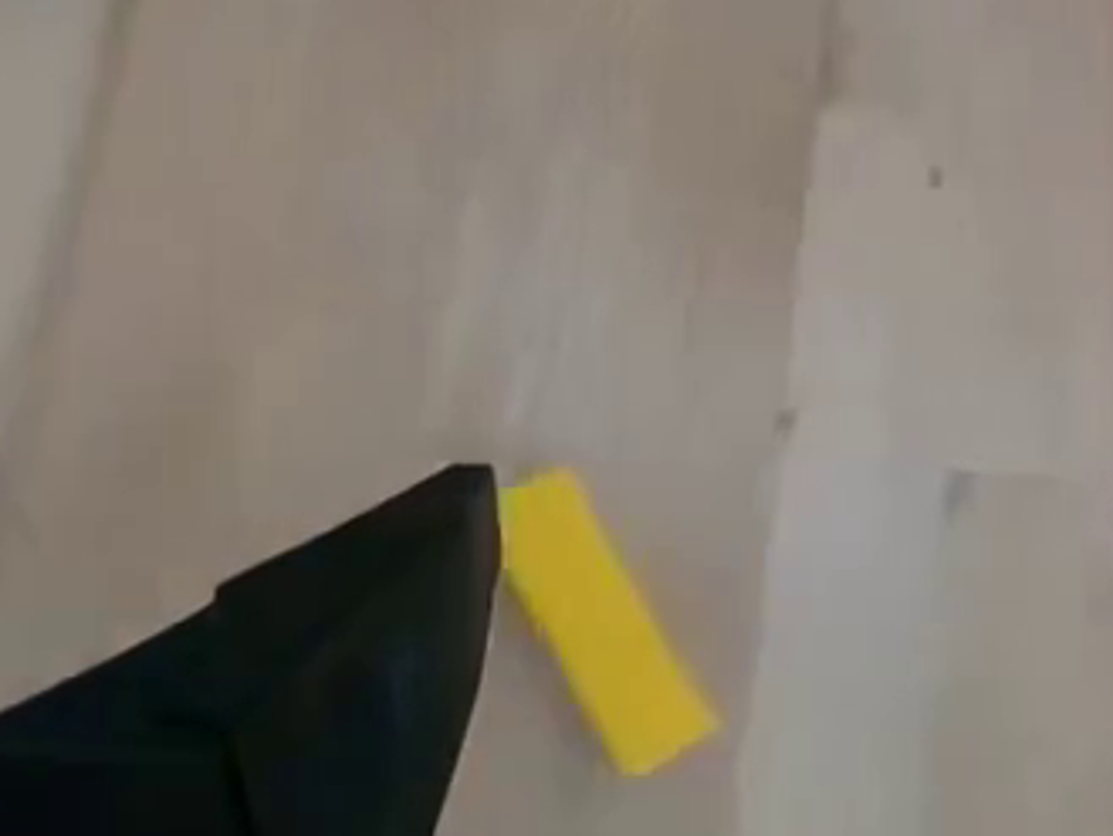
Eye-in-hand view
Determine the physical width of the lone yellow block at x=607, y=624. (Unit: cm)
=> 2.6 centimeters, roughly.
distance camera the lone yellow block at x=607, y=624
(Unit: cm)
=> Approximately 26.4 centimeters.
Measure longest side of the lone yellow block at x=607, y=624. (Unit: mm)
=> Roughly 77 millimeters.
